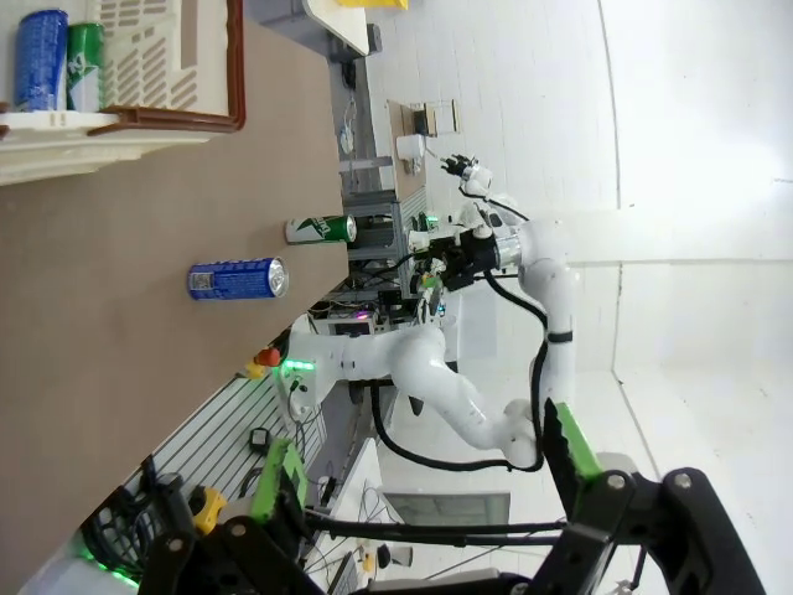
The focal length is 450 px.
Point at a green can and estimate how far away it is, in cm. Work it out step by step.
Pixel: (315, 229)
Edges: (285, 230), (356, 228)
Apparent size = √((356 - 285)² + (230 - 228)²) = 71 px
Real size ≈ 13.9 cm
Distance from the camera = focal length · real size / apparent size = 450 · 13.9 / 71 = 88.1 cm
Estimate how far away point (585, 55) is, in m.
3.481
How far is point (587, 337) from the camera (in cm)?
444.1
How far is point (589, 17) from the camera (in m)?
3.327
